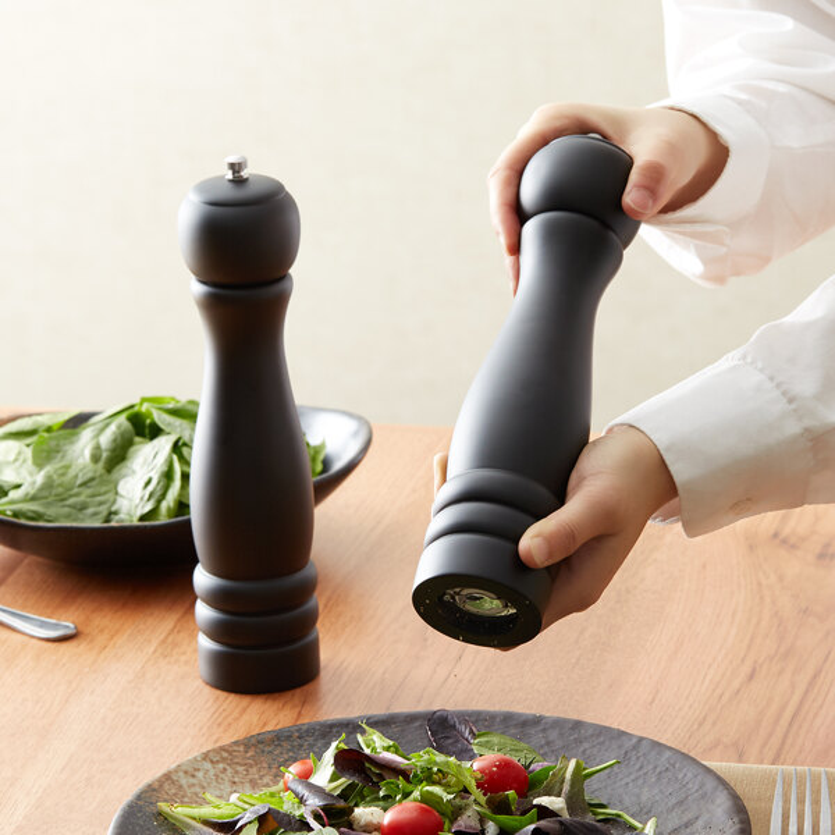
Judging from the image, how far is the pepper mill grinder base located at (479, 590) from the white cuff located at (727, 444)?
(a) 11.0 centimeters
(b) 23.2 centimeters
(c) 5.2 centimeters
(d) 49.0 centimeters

b

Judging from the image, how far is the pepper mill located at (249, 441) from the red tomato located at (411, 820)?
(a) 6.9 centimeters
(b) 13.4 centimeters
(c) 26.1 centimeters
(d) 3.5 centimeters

c

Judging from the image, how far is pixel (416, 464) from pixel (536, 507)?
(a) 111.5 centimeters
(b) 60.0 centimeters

b

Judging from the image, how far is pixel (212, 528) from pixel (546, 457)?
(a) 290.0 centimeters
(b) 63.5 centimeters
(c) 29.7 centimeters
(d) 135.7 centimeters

c

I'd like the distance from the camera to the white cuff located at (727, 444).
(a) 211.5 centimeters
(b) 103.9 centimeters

b

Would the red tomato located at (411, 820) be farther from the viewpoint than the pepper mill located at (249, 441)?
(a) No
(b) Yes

a

